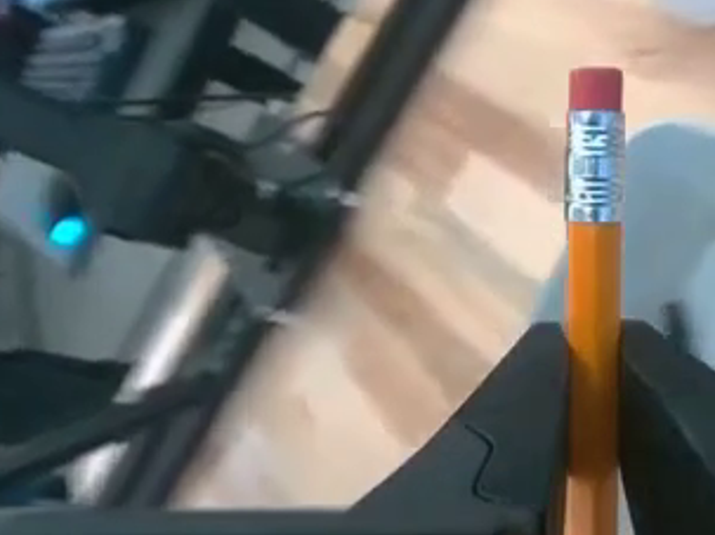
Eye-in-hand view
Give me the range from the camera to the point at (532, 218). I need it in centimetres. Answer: approx. 45.3 cm
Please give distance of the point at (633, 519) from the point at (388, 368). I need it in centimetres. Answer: approx. 42.6 cm
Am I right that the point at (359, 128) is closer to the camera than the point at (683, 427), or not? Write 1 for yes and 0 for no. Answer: 0
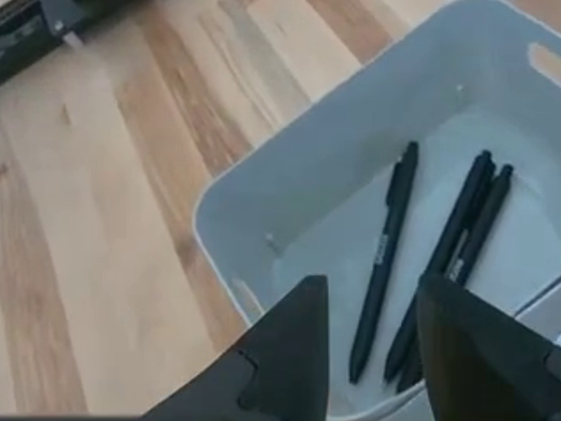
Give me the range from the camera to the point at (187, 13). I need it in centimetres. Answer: approx. 50.7 cm
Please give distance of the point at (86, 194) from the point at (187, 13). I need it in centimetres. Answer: approx. 18.4 cm
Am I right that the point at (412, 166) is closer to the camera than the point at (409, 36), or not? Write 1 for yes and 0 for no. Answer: 0
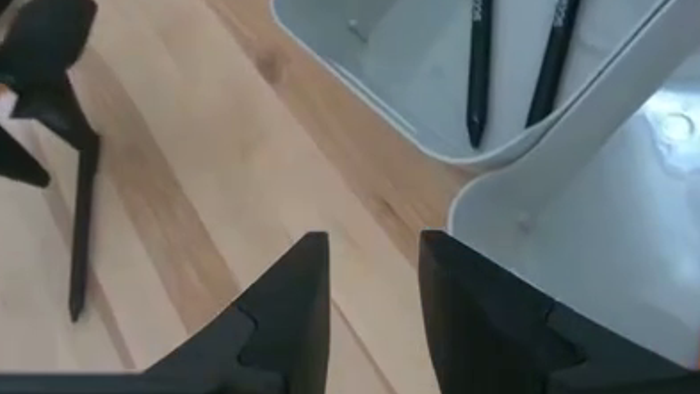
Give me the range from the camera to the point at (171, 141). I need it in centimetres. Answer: approx. 38.3 cm
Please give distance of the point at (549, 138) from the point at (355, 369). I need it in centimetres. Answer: approx. 15.0 cm
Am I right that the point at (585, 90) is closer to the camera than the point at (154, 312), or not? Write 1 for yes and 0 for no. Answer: 1
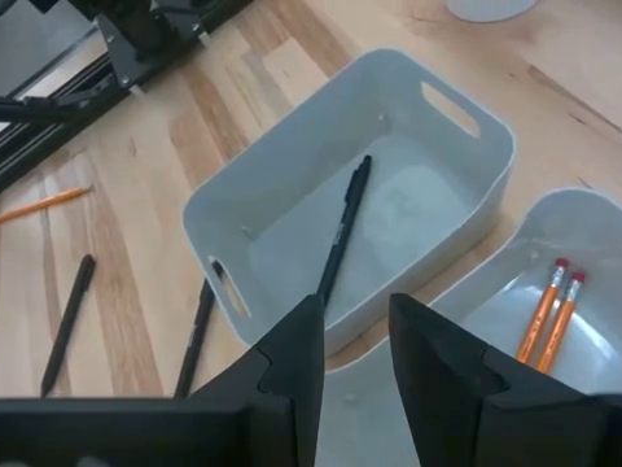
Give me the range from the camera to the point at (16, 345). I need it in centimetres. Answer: approx. 43.1 cm
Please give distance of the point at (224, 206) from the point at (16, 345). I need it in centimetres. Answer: approx. 29.4 cm
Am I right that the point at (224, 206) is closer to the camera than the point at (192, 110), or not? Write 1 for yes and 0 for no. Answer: 1
